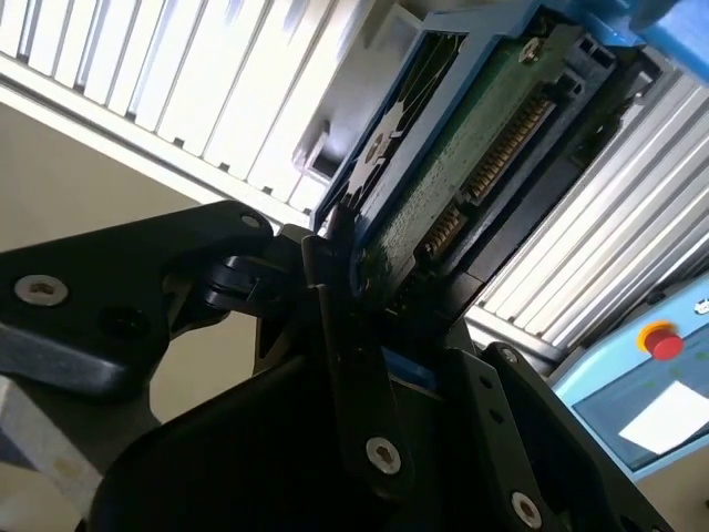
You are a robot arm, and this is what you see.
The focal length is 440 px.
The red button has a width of 1.1 inches.
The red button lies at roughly 15.5 inches from the camera.
